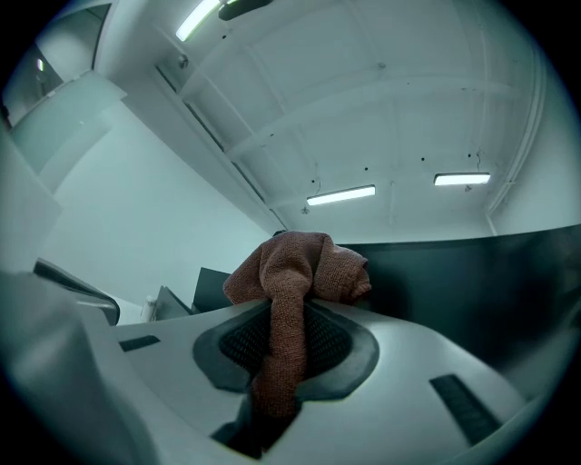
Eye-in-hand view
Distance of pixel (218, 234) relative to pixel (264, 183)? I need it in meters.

Roughly 1.702 m.

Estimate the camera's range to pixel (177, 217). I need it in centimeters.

Roughly 154.6 cm.

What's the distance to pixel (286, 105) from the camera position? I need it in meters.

Roughly 1.667 m.

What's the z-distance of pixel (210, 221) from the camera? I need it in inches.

Roughly 78.6 in.

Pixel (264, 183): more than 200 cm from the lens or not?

Yes.

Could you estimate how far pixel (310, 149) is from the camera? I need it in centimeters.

Roughly 222.6 cm.

